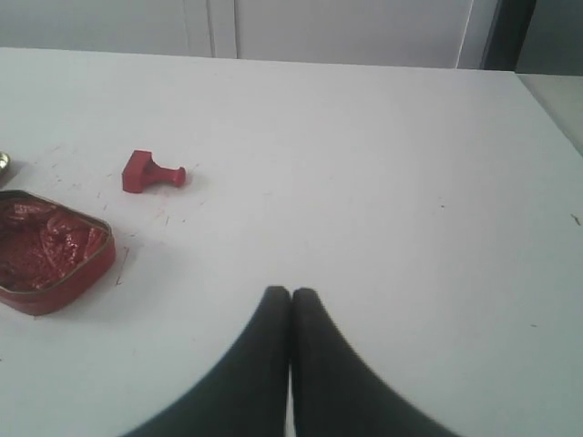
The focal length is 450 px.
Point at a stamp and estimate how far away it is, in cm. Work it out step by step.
Location: (150, 172)
Edges: (123, 172), (185, 172)
Span in pixels = 185 − 123 = 62 px
True span ≈ 5.6 cm
Distance from the camera = focal length × true span / span in pixels = 450 × 5.6 / 62 = 40.6 cm
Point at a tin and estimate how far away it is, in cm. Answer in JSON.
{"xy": [50, 252], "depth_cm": 34.2}
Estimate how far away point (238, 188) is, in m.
0.433
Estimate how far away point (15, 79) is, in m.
0.629
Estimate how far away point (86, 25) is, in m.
0.940
